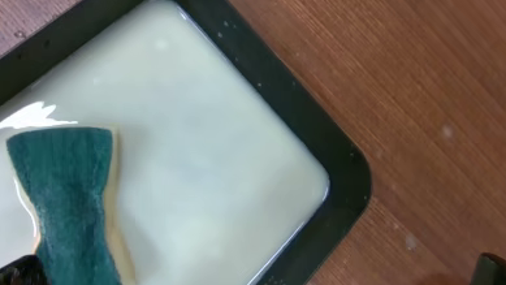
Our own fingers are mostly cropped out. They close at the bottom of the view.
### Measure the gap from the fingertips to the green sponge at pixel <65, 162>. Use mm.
144 mm.

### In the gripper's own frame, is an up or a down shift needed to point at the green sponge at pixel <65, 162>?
Down.

